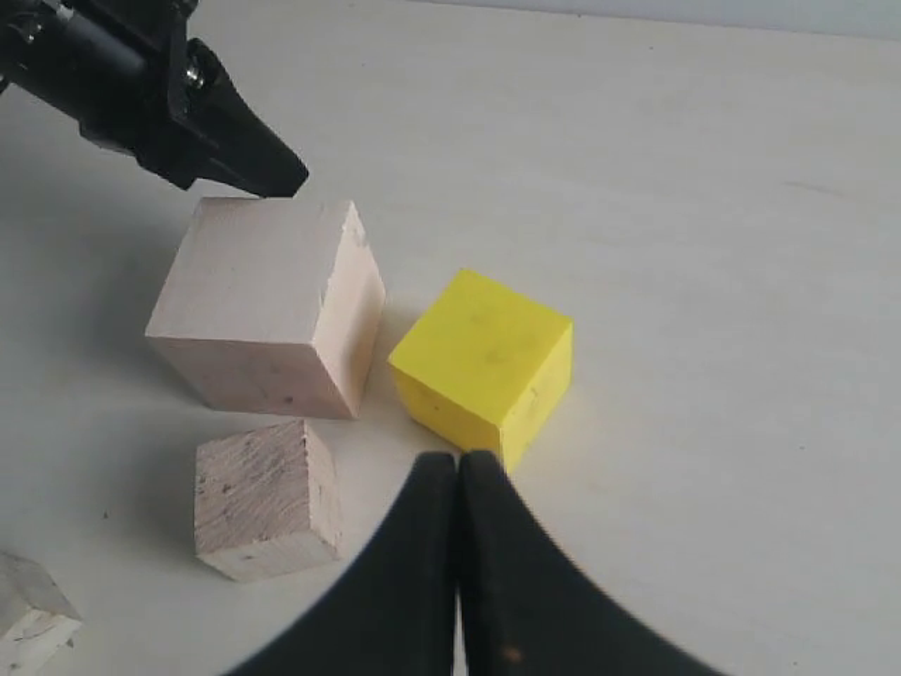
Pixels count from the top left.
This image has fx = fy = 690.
Tearing strips off a print of this image starting at its top, which of the medium wooden cube at pixel (38, 618) or the small wooden cube at pixel (268, 313) is torn away first? -> the small wooden cube
To make space for a caption beside the small wooden cube at pixel (268, 313), away from the yellow cube at pixel (483, 365), should the image be padded on the left or right edge? -> left
Panning a tight window horizontally from the small wooden cube at pixel (268, 313) toward the medium wooden cube at pixel (38, 618): is that a pan to the right or left? -> left
Scanning the image column by column from right to left, which do you reach first, the medium wooden cube at pixel (38, 618) or the yellow cube at pixel (483, 365)? -> the yellow cube
